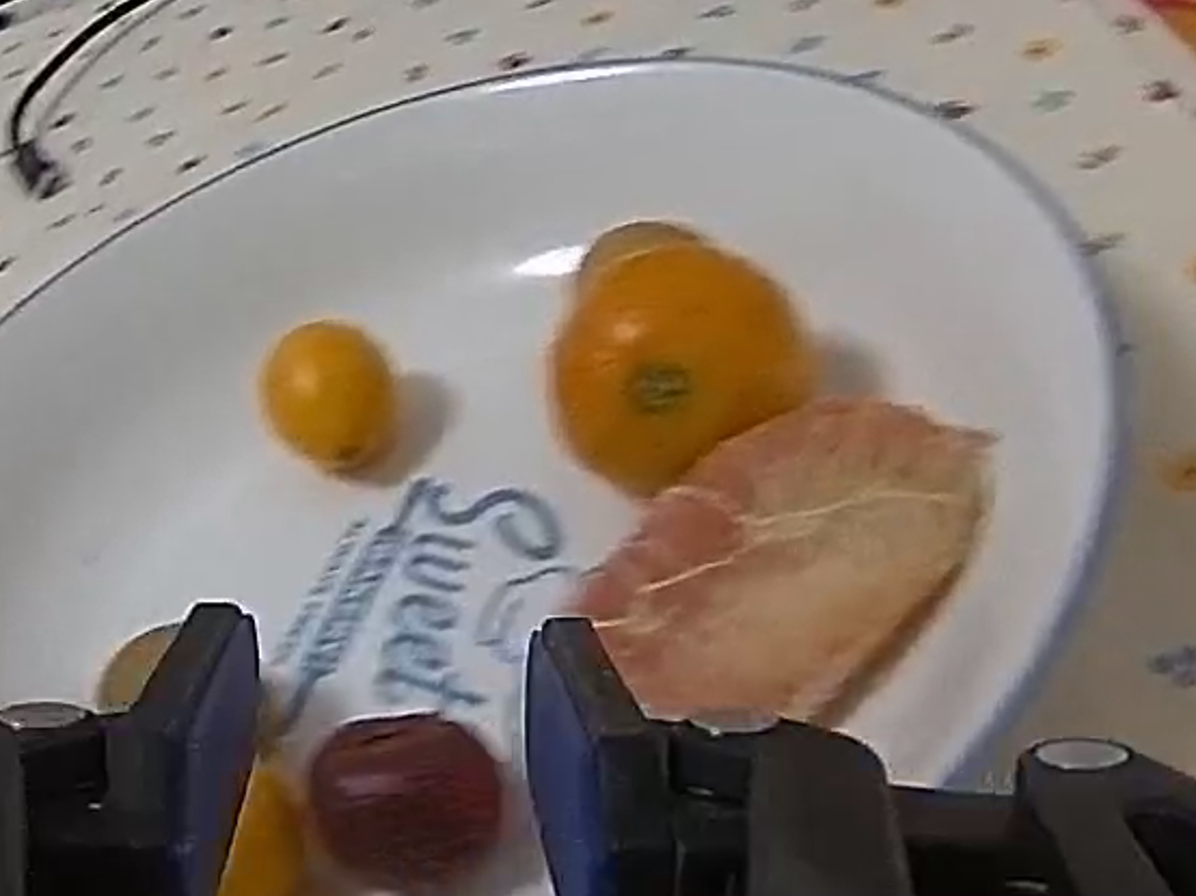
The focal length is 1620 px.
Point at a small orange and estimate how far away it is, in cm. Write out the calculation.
Position in the image: (681, 350)
Opposite edges: (557, 425), (782, 291)
Span in the image = √((782 - 557)² + (425 - 291)²) = 262 px
Physical span ≈ 3.9 cm
Depth = focal length · physical span / span in the image = 1620 · 3.9 / 262 = 24.1 cm
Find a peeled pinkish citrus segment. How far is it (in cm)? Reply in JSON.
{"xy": [776, 575], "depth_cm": 20.4}
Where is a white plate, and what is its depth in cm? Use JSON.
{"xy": [93, 478], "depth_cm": 29.3}
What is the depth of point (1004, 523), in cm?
19.9
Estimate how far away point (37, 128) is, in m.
0.485
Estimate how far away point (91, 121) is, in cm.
47.4
